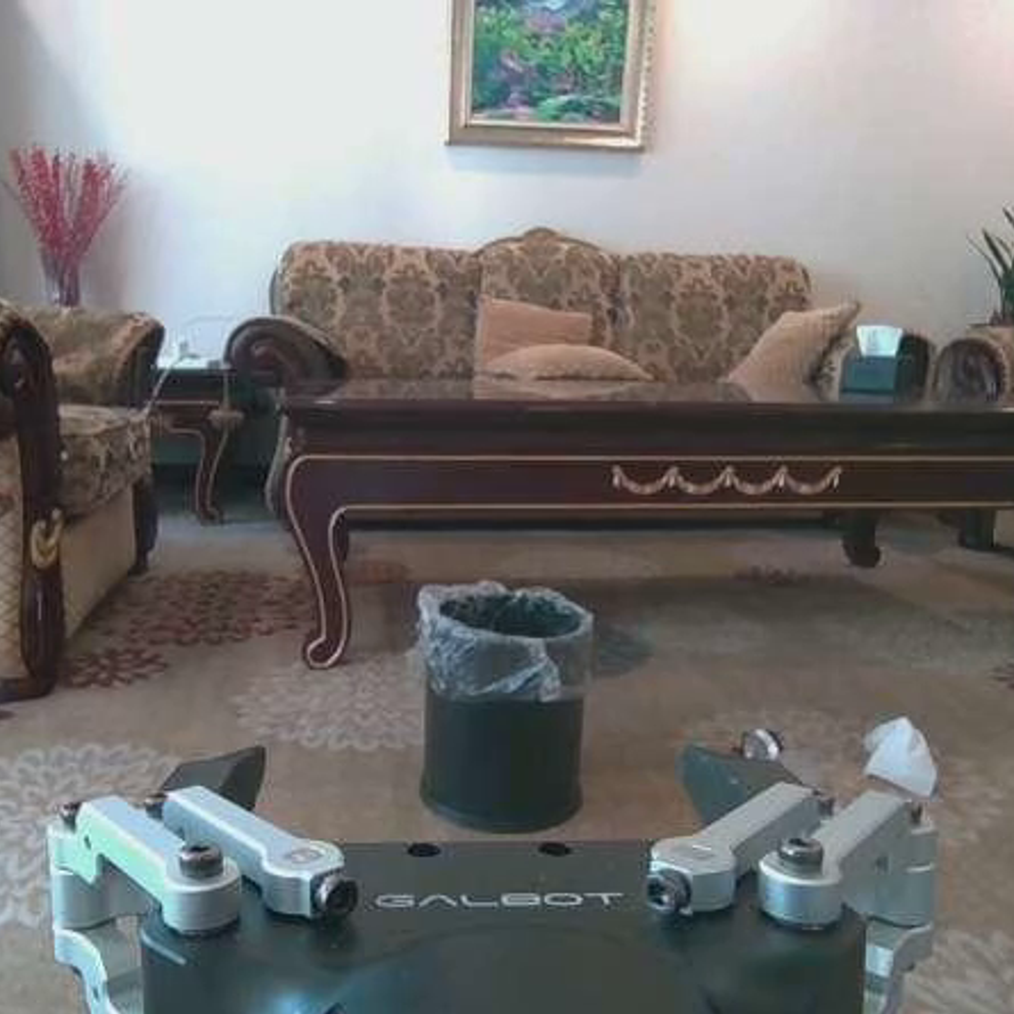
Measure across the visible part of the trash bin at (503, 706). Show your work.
Real span ≈ 20.3 cm
Endpoints: (427, 706), (582, 706)
Span in pixels = 582 - 427 = 155 px
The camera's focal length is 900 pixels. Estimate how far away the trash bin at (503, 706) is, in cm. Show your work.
Depth = focal length × real span / span in pixels = 900 × 20.3 / 155 = 117.9 cm
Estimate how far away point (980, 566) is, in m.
2.607
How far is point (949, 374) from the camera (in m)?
2.895
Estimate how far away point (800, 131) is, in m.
3.652
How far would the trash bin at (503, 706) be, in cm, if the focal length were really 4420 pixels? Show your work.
Depth = focal length × real span / span in pixels = 4420 × 20.3 / 155 = 578.9 cm
